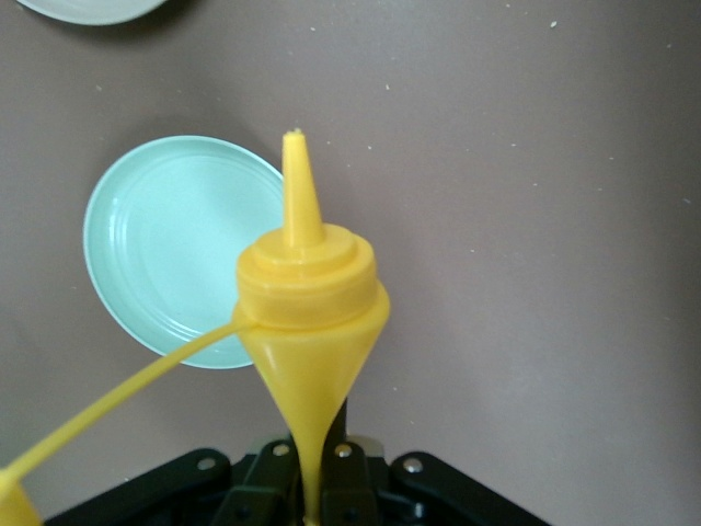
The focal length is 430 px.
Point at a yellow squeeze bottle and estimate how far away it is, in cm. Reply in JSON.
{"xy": [312, 304], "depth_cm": 11.1}
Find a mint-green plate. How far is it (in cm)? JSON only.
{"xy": [179, 207], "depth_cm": 35.4}
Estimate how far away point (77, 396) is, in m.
0.43
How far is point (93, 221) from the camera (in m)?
0.34
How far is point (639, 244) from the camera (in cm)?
35.1
